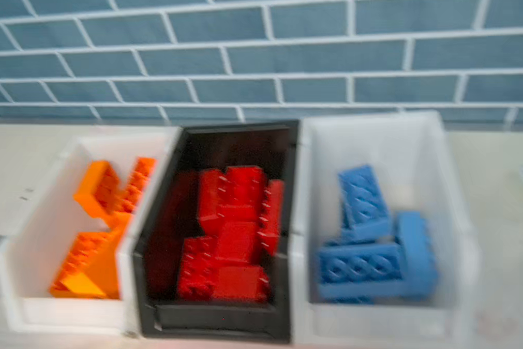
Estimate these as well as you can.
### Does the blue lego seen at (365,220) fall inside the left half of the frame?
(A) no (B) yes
A

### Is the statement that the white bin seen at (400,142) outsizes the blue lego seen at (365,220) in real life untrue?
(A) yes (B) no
B

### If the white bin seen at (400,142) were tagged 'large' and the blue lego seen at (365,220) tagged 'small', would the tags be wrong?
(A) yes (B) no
B

